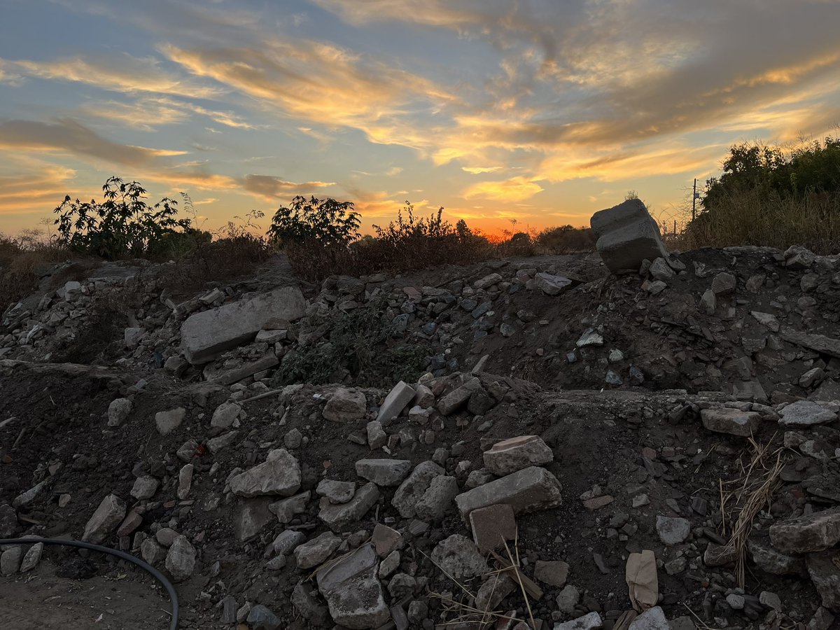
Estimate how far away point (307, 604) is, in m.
3.049
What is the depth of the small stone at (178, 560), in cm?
358.8
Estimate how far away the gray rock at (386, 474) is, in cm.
355.7
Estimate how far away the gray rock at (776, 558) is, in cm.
256.4
